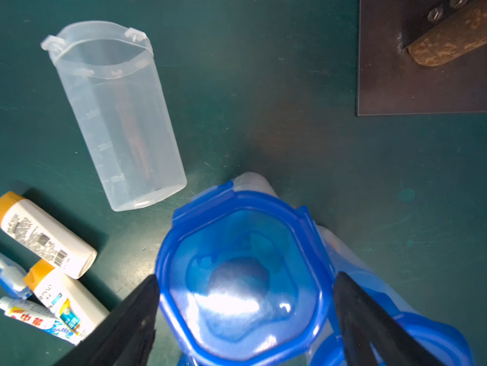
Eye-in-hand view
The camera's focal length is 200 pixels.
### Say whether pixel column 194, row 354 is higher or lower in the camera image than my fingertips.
lower

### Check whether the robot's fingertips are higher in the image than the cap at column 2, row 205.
no

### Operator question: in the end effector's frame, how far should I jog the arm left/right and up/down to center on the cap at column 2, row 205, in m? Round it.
0.27 left, 0.05 down

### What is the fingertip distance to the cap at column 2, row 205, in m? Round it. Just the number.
0.30

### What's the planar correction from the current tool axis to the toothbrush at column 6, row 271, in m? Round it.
0.29 left, 0.13 down

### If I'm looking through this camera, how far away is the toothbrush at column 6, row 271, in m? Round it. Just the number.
0.25

